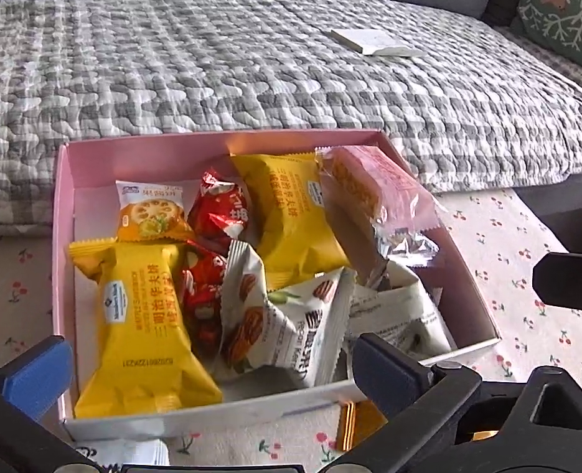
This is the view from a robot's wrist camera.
Point 469,104 lies at roughly 483 mm from the camera.
For point 563,195 versus point 537,33, the deeper object is point 537,33.
A straight line from point 537,33 to point 10,206 would be 1124 mm long.
The photo places point 71,65 at a depth of 395 mm.
Point 433,149 sits 437 mm from the camera.
Along the camera's viewing axis, point 10,206 is 298 mm out.
